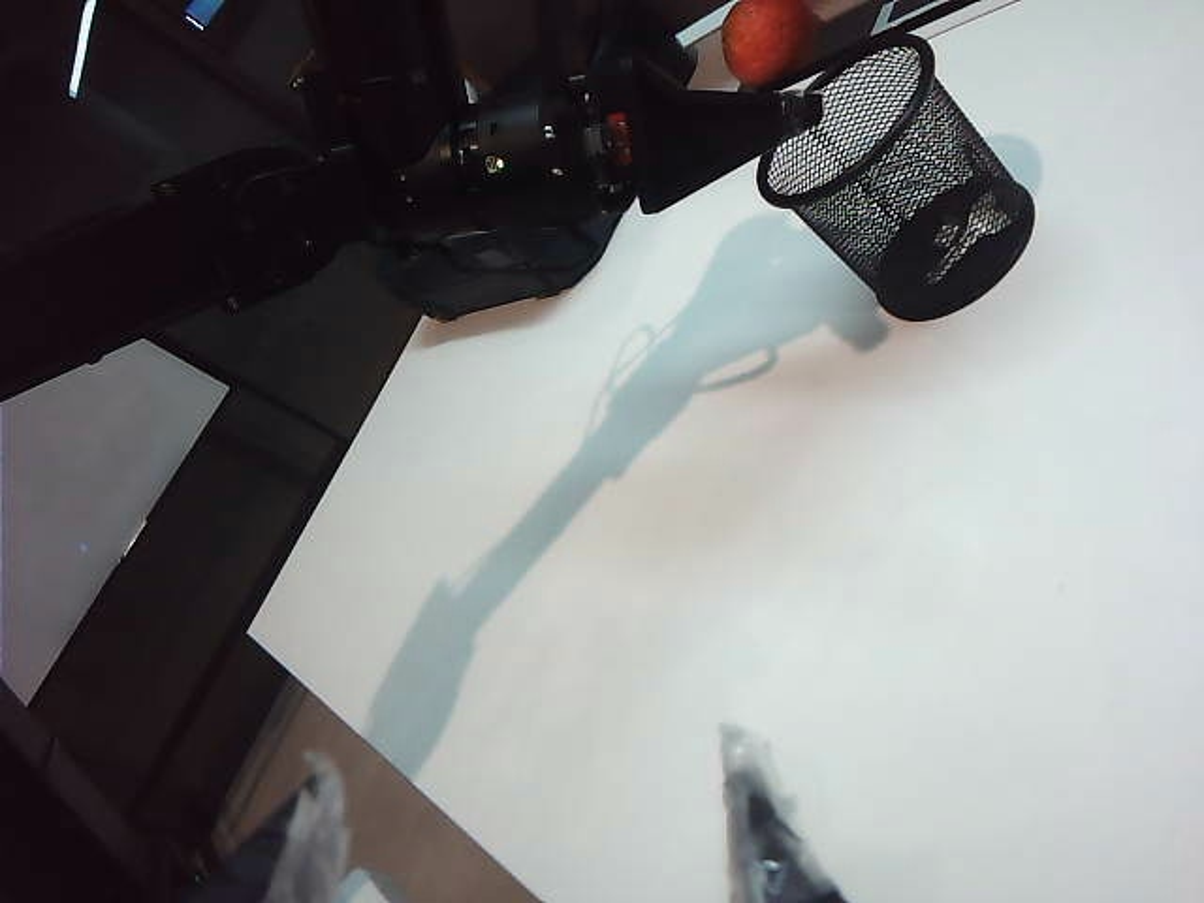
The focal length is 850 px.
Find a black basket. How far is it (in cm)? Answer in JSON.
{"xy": [892, 177], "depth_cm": 36.6}
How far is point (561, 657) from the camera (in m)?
0.51
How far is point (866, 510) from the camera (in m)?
0.39
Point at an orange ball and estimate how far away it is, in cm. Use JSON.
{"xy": [766, 32], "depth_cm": 65.2}
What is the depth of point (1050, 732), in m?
0.28
